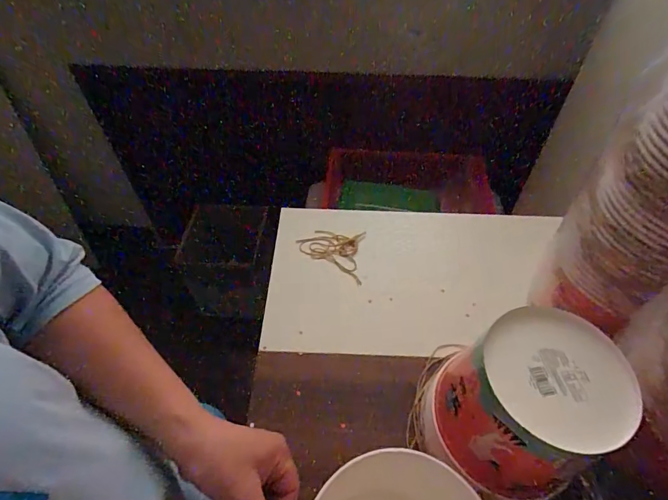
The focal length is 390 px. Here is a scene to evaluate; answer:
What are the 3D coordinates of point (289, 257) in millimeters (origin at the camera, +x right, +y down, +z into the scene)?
(-74, 13, 662)

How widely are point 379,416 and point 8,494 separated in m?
0.395

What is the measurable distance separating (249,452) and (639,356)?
375 millimetres

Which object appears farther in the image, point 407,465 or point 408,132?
point 408,132

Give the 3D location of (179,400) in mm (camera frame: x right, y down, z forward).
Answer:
(-128, 125, 328)

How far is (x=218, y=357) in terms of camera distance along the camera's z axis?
0.501 meters

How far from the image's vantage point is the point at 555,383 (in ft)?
1.149

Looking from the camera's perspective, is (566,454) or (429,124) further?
(429,124)

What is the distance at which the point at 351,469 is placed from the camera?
44.5cm

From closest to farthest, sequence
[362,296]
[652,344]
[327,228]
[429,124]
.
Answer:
[652,344] < [362,296] < [327,228] < [429,124]

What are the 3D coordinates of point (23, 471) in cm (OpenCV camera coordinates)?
(-15.4, 11.0, 19.6)

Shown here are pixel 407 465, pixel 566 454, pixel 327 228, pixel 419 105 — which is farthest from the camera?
pixel 419 105

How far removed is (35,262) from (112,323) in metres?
0.076

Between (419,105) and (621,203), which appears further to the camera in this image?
(419,105)

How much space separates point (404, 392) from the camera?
523mm

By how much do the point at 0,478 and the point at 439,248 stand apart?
0.618m

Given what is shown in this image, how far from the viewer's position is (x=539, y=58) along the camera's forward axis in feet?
3.248

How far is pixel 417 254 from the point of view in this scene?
679 millimetres

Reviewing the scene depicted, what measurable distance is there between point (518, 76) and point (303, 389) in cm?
99.8

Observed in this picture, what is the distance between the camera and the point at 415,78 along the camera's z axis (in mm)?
1011

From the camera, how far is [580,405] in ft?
1.104

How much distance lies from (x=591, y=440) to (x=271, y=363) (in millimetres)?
372

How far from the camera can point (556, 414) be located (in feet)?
1.085
